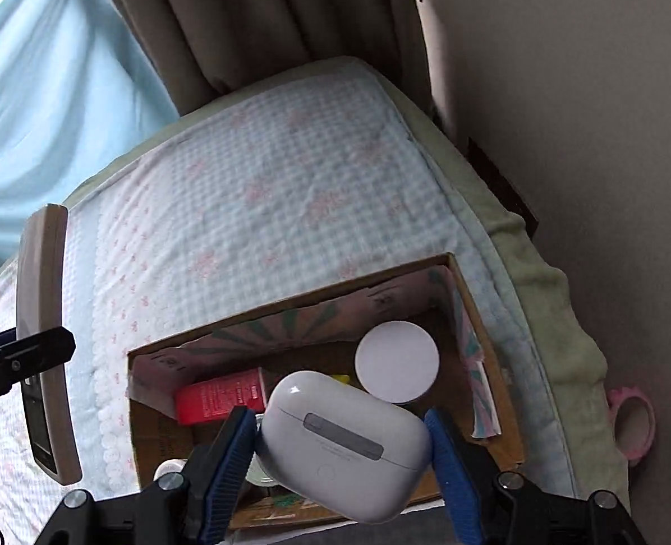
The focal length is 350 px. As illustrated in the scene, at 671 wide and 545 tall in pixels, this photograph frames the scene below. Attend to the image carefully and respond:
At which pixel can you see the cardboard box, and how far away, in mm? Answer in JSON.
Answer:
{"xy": [478, 332], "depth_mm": 221}

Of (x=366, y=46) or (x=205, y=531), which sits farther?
(x=366, y=46)

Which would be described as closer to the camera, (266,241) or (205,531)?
(205,531)

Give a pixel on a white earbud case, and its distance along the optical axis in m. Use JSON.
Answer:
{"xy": [343, 442], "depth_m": 0.093}

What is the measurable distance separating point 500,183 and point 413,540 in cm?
64.2

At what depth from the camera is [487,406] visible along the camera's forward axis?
0.225 meters

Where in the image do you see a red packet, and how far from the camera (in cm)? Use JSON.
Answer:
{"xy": [220, 395], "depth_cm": 30.4}

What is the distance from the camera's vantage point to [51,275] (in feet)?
0.434

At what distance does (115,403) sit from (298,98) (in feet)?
1.837

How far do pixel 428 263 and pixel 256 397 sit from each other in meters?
0.192

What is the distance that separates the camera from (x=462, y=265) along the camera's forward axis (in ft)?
1.107

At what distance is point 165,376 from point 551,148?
594 millimetres

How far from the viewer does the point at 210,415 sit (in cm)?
29.6

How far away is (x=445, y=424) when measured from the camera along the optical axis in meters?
0.093

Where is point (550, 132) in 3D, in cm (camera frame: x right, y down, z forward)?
(31.1, -22.2, 40.7)

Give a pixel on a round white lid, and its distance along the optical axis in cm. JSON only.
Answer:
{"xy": [396, 361], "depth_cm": 26.4}

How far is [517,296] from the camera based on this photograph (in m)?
0.313

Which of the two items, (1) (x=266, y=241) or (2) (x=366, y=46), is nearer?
(1) (x=266, y=241)

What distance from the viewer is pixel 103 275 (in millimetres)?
482

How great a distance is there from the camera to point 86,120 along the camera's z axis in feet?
2.319

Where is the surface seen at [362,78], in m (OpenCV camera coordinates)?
(0.045, -0.347, 0.539)
